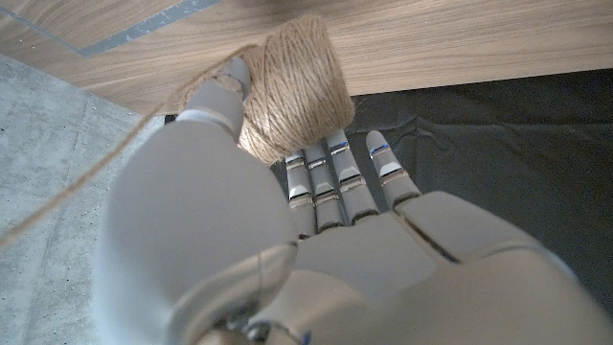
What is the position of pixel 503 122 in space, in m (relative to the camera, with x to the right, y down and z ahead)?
(0.322, -0.082, 0.340)

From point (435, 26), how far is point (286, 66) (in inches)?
10.89

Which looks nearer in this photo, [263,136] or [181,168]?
[181,168]

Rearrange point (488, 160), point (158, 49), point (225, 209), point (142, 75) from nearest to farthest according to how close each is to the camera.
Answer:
point (225, 209)
point (488, 160)
point (158, 49)
point (142, 75)

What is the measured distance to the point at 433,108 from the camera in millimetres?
383

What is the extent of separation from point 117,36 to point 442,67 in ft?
1.835

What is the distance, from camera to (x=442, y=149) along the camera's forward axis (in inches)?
14.15

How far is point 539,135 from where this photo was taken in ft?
1.048

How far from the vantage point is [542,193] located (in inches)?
11.78

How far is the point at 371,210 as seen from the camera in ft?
0.358

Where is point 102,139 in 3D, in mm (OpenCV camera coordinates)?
(-618, -111, 663)

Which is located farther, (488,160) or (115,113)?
(115,113)

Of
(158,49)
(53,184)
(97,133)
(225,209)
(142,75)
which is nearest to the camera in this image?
(225,209)

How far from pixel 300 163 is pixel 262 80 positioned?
0.170 feet

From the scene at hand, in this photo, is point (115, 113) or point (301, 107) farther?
point (115, 113)

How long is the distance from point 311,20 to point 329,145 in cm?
6.4

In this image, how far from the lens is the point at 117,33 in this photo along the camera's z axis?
1.213ft

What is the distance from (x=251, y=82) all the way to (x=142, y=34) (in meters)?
0.394

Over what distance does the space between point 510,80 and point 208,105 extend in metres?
0.488

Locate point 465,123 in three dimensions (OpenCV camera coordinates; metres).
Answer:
(0.275, -0.085, 0.358)

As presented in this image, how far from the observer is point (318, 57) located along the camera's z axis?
0.366 feet

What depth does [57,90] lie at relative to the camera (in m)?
0.578

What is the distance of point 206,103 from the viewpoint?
8.0cm
